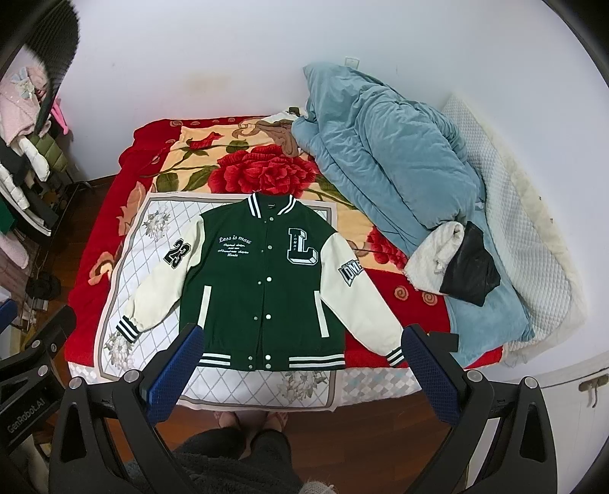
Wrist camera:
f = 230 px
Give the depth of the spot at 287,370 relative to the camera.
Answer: 615mm
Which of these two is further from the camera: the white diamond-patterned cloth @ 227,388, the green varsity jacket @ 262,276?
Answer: the green varsity jacket
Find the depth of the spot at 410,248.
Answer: 852mm
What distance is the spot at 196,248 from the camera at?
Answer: 747mm
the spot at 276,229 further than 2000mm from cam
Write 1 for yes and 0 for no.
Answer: 0
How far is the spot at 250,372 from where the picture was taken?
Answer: 599mm
